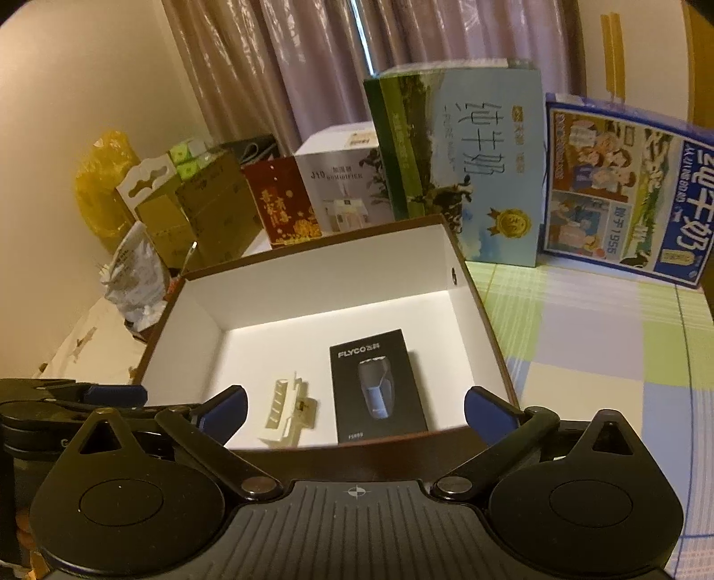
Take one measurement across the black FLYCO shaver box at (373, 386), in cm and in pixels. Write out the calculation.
True size ≈ 7.7 cm
Edge pixels: (333, 392), (414, 380)
Apparent size = √((414 - 333)² + (392 - 380)²) = 82 px
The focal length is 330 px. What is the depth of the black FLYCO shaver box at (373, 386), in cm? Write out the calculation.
Distance = focal length · true size / apparent size = 330 · 7.7 / 82 = 31.0 cm
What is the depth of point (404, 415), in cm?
27.6
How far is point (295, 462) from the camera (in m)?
0.214
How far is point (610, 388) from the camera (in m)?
0.271
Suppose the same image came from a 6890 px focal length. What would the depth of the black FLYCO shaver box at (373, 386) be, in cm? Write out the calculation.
Distance = focal length · true size / apparent size = 6890 · 7.7 / 82 = 647.0 cm
